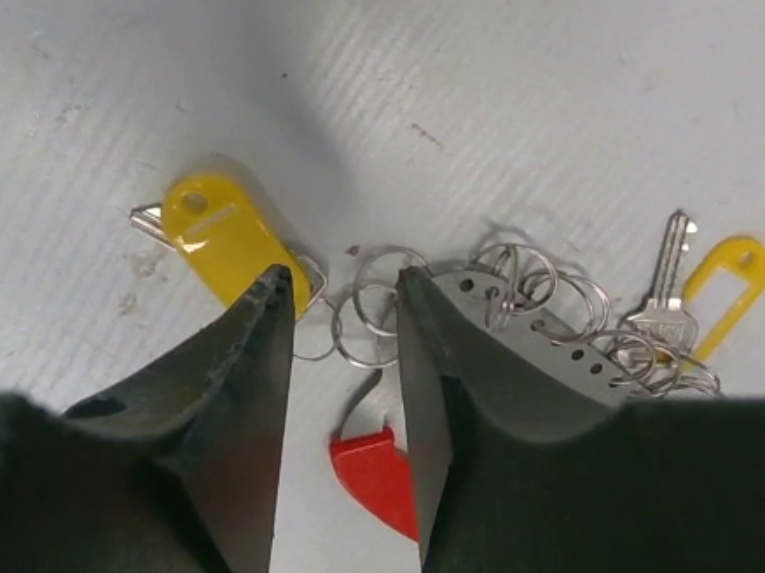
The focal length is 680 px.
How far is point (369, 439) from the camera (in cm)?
20.8
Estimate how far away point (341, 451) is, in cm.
20.6
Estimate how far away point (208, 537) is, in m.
0.061
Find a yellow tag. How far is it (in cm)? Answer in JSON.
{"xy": [212, 220], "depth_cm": 16.7}
